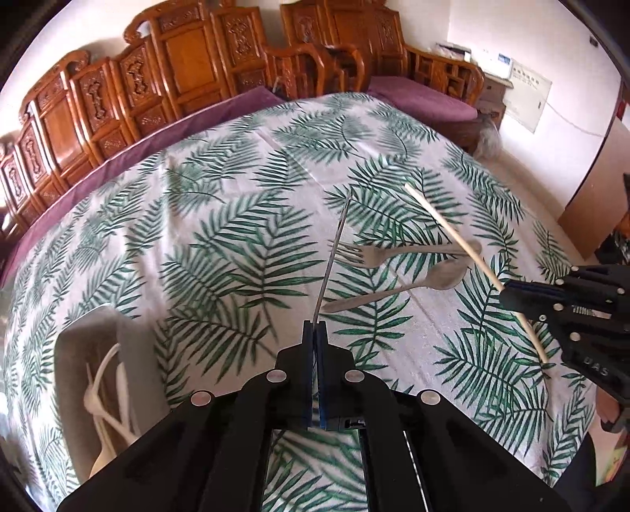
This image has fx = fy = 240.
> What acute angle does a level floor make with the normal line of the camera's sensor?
55°
